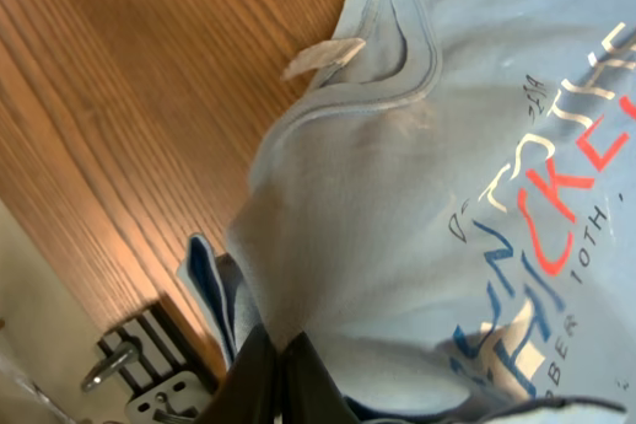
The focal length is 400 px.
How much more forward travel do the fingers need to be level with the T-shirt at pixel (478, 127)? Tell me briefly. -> 19.4 cm or so.
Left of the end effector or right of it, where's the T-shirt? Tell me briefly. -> Looks like right.
